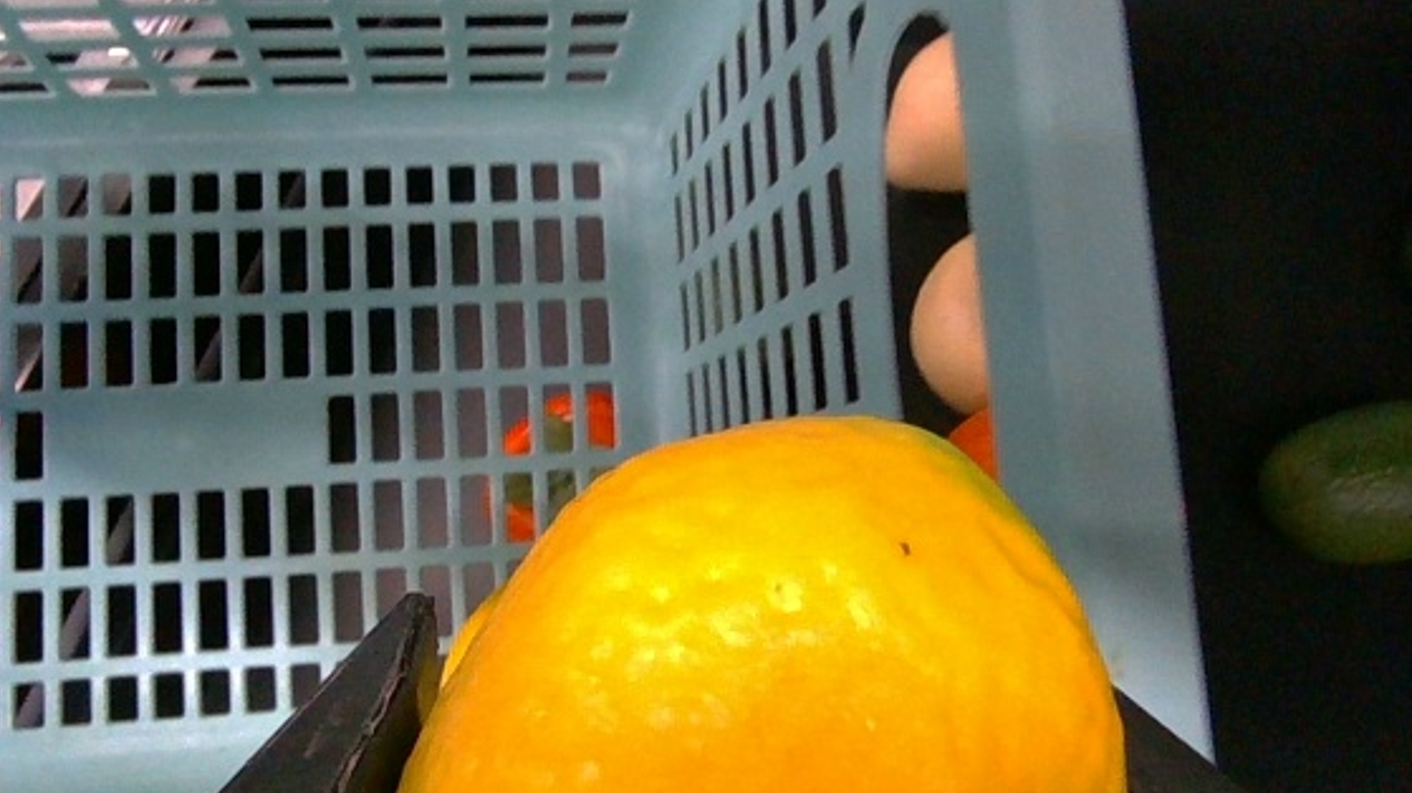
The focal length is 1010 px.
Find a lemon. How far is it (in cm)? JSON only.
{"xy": [759, 726], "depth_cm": 6.2}
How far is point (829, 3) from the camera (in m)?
0.207
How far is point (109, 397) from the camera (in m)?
0.316
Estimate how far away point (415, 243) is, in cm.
34.4
